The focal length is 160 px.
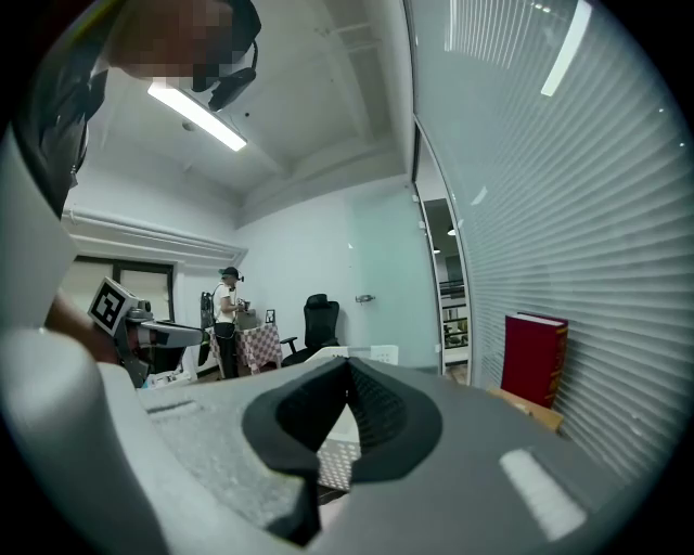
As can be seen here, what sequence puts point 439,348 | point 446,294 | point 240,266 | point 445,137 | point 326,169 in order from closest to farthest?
point 445,137
point 439,348
point 446,294
point 326,169
point 240,266

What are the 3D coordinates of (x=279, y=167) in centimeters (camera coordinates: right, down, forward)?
(-114.1, -184.8, 233.6)

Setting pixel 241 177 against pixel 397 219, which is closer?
pixel 397 219

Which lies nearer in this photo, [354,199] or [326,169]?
[354,199]

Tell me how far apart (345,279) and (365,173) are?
1.537 meters

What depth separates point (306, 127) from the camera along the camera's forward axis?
190.1 cm

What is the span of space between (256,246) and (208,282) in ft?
3.585

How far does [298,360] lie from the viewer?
1.662 m

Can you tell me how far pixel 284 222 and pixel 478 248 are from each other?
99.25 inches

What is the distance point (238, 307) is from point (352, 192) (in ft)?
7.024

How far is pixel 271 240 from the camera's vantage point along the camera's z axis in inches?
98.88

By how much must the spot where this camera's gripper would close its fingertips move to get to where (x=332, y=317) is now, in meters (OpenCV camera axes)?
(-0.173, 0.431, 1.847)

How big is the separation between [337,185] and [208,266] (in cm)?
260.7

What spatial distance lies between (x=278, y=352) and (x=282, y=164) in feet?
10.287

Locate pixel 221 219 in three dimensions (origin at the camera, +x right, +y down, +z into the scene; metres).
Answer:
(-2.378, -1.098, 2.569)

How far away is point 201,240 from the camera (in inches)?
74.27

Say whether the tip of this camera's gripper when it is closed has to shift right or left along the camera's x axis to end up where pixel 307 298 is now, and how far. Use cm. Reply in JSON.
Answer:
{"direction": "left", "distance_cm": 54.8}

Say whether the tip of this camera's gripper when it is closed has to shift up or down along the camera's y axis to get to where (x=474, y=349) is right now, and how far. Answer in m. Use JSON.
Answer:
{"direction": "down", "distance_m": 0.357}

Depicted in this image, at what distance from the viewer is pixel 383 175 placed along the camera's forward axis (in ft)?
6.651

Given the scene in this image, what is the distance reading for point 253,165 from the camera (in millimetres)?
2330

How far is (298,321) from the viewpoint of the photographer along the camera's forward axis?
2.275m

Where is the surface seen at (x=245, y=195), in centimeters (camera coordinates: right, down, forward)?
(-214.6, -172.9, 293.1)

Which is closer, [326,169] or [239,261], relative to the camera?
[326,169]

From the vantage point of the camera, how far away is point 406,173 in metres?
1.899

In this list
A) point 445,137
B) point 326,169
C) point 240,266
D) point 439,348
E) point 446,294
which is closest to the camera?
point 445,137

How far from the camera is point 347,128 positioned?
205.5 cm

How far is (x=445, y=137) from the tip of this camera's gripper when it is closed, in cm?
112.8
